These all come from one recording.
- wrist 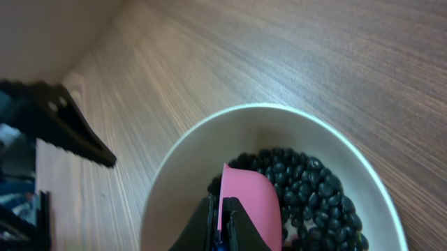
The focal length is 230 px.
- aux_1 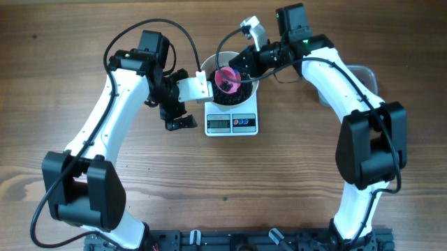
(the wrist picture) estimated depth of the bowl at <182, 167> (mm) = 188
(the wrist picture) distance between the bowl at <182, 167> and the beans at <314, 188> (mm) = 104
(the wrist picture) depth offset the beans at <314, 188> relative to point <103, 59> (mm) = -438
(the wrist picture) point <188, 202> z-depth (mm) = 196
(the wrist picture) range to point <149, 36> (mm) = 508
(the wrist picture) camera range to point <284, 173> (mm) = 182
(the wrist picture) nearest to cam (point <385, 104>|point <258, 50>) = point <385, 104>
